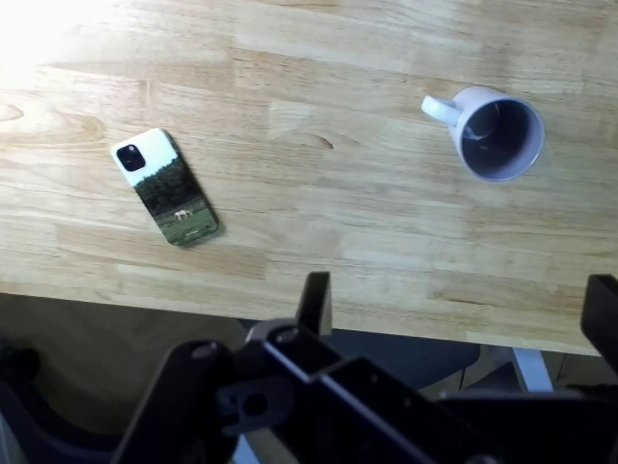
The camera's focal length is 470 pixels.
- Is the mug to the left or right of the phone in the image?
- Right
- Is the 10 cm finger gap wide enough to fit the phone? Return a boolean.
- True
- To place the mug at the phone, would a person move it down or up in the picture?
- Down
